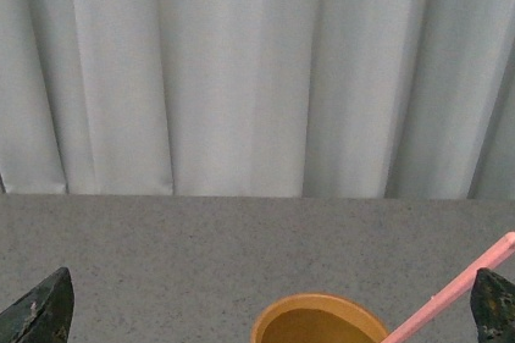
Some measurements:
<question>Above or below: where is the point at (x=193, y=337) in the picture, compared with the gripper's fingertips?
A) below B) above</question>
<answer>A)</answer>
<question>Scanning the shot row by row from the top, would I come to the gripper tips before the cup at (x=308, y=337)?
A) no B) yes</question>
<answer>B)</answer>
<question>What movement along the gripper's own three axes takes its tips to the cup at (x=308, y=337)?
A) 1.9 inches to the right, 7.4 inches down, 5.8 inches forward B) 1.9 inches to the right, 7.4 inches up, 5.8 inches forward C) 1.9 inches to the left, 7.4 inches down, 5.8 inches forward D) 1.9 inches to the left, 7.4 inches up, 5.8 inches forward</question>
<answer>A)</answer>
